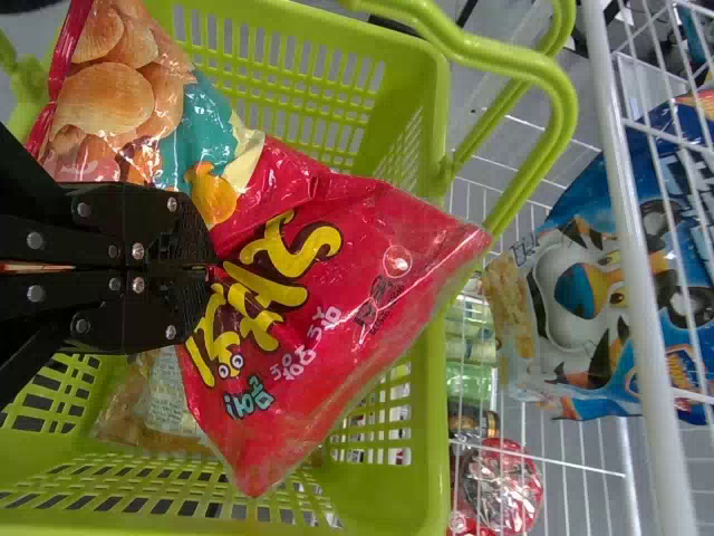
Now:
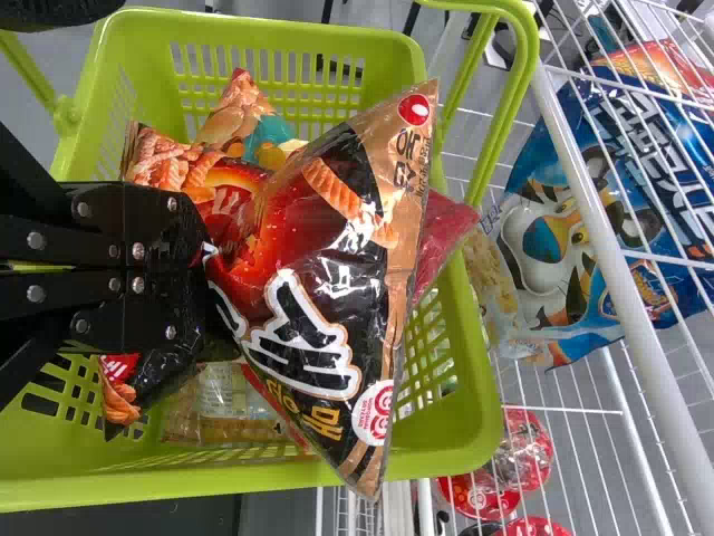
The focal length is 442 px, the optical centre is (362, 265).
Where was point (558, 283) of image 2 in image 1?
[585, 342]
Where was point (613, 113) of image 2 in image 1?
[688, 167]
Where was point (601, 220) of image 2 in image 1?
[653, 348]
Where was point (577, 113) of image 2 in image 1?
[646, 156]
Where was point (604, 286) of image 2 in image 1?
[633, 364]
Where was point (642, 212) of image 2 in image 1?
[696, 290]
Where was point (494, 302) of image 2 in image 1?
[512, 340]
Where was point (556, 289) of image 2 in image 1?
[581, 349]
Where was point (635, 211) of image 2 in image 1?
[688, 287]
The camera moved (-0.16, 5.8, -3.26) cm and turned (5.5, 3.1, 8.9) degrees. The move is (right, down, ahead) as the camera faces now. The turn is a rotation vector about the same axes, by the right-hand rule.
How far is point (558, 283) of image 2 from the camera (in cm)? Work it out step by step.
Match in image 1: (585, 342)
Lens distortion: small
Corrected for the turn = (585, 342) rotated by (-5.5, -3.1, -8.9) degrees = (572, 350)
Shift in y = 350 - 283 = 67 px
Pixels from centre = 350 - 265 = 85 px
Depth = (focal length * move down - pixels from centre * move ahead) / shift = (442 * 5.8 - 85 * (-3.26)) / 67 = (2563.6 - (-277.1)) / 67 = 2840.7 / 67 = 42.4 cm
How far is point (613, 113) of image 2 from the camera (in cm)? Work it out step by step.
Match in image 1: (688, 167)
Lens distortion: small
Corrected for the turn = (688, 167) rotated by (-5.5, -3.1, -8.9) degrees = (632, 169)
Shift in y = 169 - 113 = 56 px
Pixels from centre = 169 - 265 = -96 px
Depth = (focal length * move down - pixels from centre * move ahead) / shift = (442 * 5.8 - (-96) * (-3.26)) / 56 = (2563.6 - 312.96) / 56 = 2250.64 / 56 = 40.2 cm
